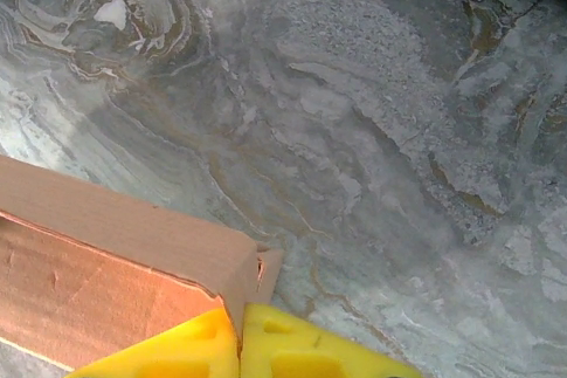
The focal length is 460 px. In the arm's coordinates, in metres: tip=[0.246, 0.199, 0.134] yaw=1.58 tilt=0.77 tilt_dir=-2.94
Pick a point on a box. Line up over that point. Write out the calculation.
Box: pixel (63, 267)
Spot straight below the gripper: (290, 315)
Gap right in the picture ≈ -0.046 m
Gap up in the picture ≈ 0.014 m
Picture right, in the arm's axes = (cos(yaw), sin(yaw)) = (cos(1.58), sin(1.58)) = (-0.009, 1.000)
Picture up, in the arm's axes = (-sin(yaw), cos(yaw)) = (-1.000, -0.009)
Move = gap right × picture right + gap up × picture up = -0.046 × (-0.009, 1.000) + 0.014 × (-1.000, -0.009) = (-0.014, -0.046) m
New position = tip + move = (0.246, 0.199) + (-0.014, -0.046) = (0.232, 0.153) m
Distance to move = √((-0.014)² + (-0.046)²) = 0.048 m
Lined up before moving (within 0.02 m)? 0.048 ≥ 0.02, so no
